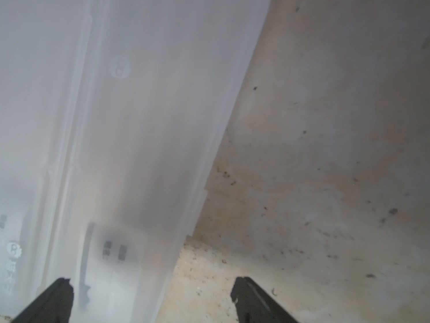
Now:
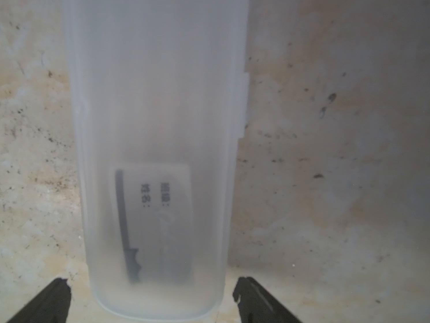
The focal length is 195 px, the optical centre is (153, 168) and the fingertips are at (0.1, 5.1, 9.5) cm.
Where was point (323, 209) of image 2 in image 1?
[372, 305]
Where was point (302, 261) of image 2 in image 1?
out of view
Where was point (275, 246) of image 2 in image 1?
out of view
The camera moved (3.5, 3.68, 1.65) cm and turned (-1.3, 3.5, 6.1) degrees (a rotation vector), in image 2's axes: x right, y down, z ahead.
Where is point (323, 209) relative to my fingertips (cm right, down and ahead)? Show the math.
Match in image 1: (372, 305)
Lens distortion: small, but non-square pixels can throw off triangulation
Estimated depth: about 10.4 cm
Right of the camera: about 9.1 cm
Down from the camera: about 2.0 cm
From the fingertips = (right, down, depth) - fingertips = (9.1, 2.0, 10.4) - (0.1, 5.1, 9.5) = (9.0, -3.1, 0.9) cm
Between the fingers? no
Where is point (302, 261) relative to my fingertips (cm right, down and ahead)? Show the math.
Match in image 1: out of view, so can't triangulate
Estimated depth: about 11.2 cm
Right of the camera: about 8.6 cm
Down from the camera: about 5.0 cm
From the fingertips = (right, down, depth) - fingertips = (8.6, 5.0, 11.2) - (0.1, 5.1, 9.5) = (8.5, -0.1, 1.7) cm
Between the fingers? no
